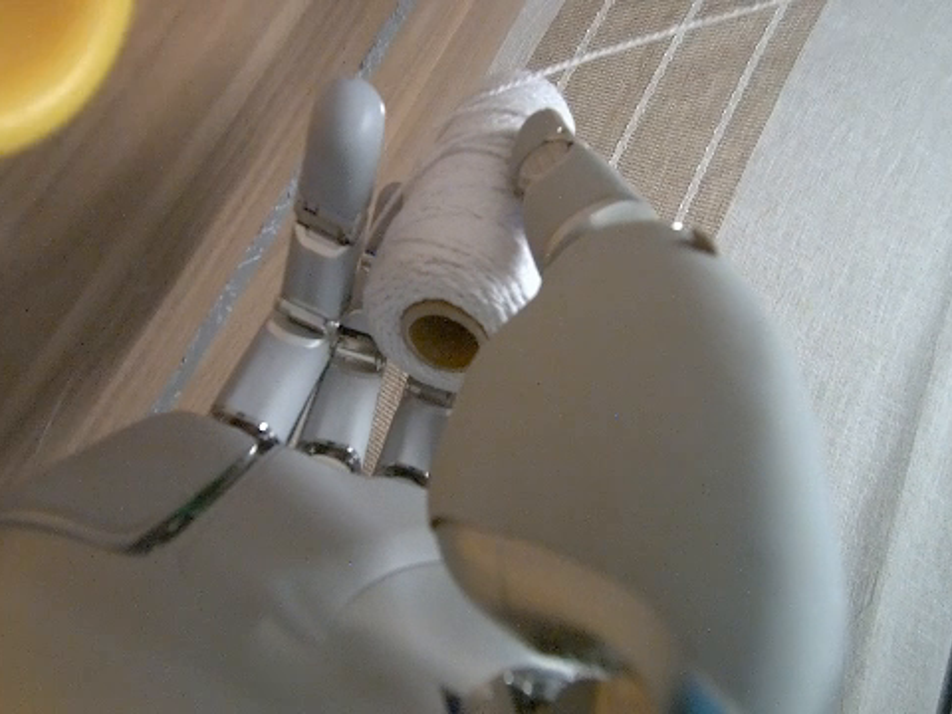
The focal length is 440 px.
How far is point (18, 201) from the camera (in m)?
0.126
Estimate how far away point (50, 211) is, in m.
0.136
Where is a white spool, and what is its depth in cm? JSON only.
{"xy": [455, 278], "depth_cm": 10.1}
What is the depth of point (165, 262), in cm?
19.6
